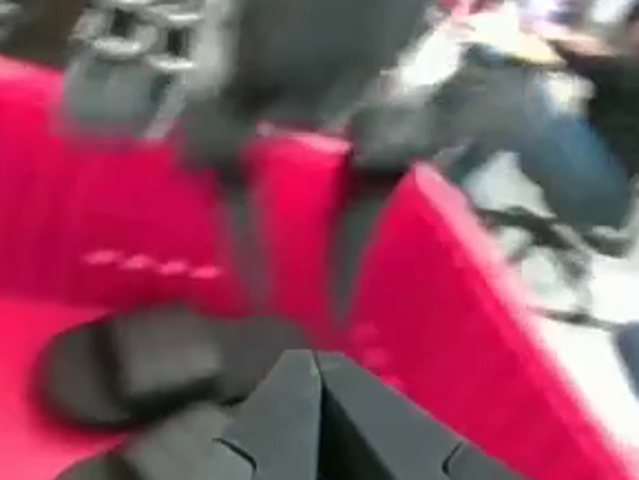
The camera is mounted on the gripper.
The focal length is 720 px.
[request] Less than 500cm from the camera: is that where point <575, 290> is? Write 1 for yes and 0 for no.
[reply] 1
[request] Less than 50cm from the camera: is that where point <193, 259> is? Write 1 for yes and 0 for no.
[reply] 0
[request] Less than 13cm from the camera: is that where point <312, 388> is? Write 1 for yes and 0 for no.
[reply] 1
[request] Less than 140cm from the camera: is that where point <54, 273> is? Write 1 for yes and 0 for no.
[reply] 1
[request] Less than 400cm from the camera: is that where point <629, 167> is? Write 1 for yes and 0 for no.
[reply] 1
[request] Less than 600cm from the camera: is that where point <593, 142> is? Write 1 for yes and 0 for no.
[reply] 1
